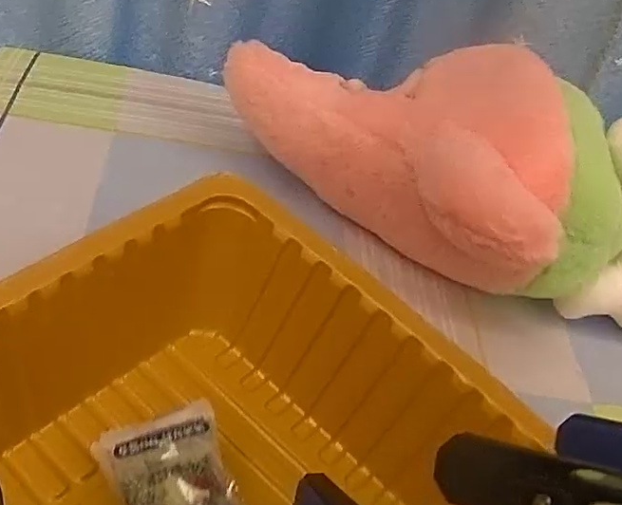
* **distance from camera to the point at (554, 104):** 36 cm.
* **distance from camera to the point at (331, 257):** 29 cm.
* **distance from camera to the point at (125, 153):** 43 cm.
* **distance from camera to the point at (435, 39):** 62 cm.
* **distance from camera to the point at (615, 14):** 52 cm.
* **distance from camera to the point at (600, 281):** 40 cm.
